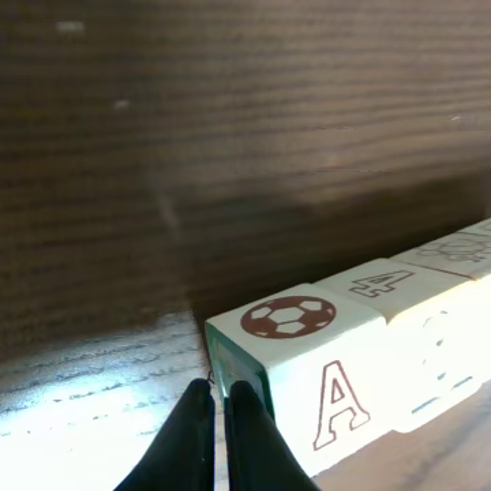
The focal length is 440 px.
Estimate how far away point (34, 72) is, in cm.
8.9
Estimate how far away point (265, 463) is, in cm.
6.0
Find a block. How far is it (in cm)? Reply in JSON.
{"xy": [304, 343], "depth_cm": 8.8}
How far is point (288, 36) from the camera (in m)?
0.111
